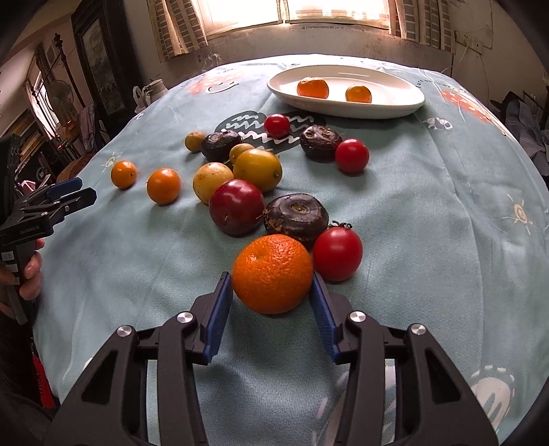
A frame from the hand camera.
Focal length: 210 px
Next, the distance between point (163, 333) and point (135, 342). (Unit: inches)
Around 0.5in.
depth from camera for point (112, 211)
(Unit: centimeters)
Around 20.7cm.
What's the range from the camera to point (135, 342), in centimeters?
Around 5.9cm.
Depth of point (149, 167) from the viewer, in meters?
Around 0.244m.
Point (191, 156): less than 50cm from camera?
Yes.
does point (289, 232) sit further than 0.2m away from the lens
No.
